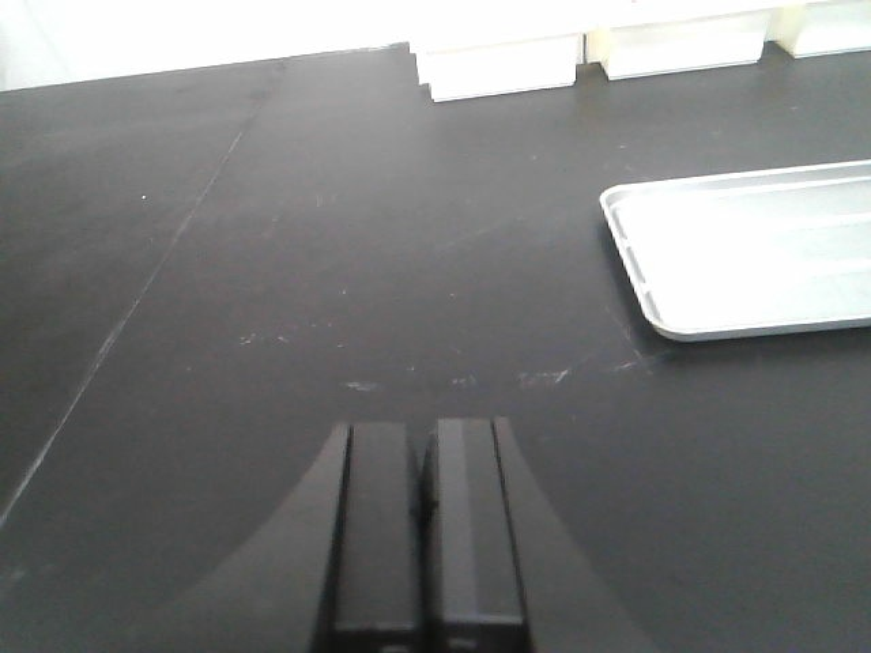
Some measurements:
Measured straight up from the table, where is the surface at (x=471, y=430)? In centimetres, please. Approximately 13.9 centimetres.
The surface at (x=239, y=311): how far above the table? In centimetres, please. Approximately 0.0 centimetres.
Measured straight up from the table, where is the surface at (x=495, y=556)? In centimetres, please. Approximately 14.7 centimetres.
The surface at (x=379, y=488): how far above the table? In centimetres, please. Approximately 14.3 centimetres.
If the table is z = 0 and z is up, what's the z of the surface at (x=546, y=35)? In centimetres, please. Approximately 5.5 centimetres.
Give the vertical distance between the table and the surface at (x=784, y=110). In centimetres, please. Approximately 0.0 centimetres.
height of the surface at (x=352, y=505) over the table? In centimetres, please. Approximately 14.5 centimetres.
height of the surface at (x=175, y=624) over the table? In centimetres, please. Approximately 16.0 centimetres.
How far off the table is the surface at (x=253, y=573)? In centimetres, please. Approximately 15.4 centimetres.
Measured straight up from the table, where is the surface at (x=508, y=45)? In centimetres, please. Approximately 4.7 centimetres.
